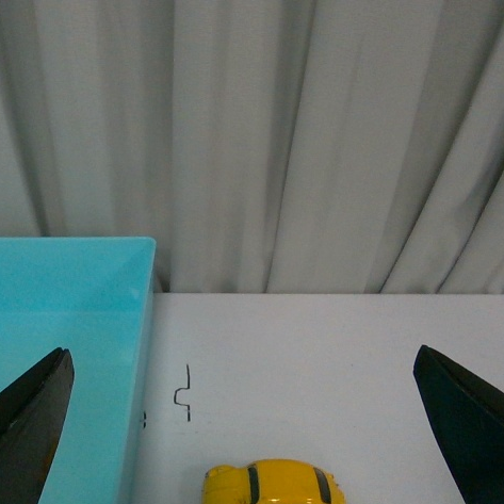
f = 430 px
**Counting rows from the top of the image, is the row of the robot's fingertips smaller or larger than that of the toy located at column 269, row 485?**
Smaller.

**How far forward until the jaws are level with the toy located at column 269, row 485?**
10.2 centimetres.

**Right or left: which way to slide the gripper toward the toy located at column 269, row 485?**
Right.

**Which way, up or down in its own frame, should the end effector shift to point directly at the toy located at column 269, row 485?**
Down.

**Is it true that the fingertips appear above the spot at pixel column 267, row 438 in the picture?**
Yes.

